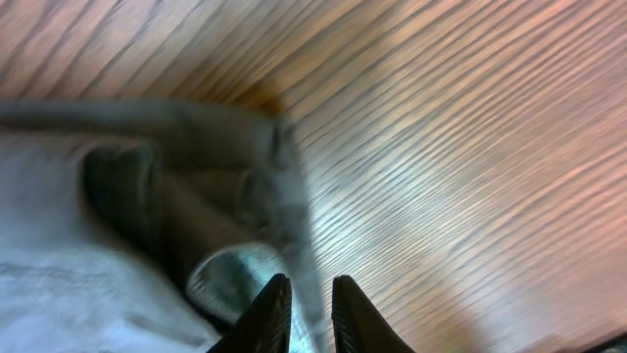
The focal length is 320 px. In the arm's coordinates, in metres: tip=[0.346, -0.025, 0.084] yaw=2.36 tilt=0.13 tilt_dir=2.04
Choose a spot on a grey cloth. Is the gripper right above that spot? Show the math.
Grey cloth: pixel (153, 186)
Where the gripper would land: (290, 165)
Gap right in the picture ~ -0.068 m
Gap up in the picture ~ -0.001 m
Picture right, in the arm's axes = (cos(yaw), sin(yaw)) = (cos(2.36), sin(2.36)) = (-0.710, 0.704)
Picture up, in the arm's axes = (-sin(yaw), cos(yaw)) = (-0.704, -0.710)
Move = gap right * picture right + gap up * picture up = -0.068 * (-0.710, 0.704) + (-0.001) * (-0.704, -0.710) = (0.049, -0.047) m
New position = tip + move = (0.346, -0.025) + (0.049, -0.047) = (0.395, -0.072) m
Length of the move = sqrt(0.049**2 + (-0.047)**2) = 0.068 m
Lined up (within 0.02 m)? 0.068 >= 0.02, so no
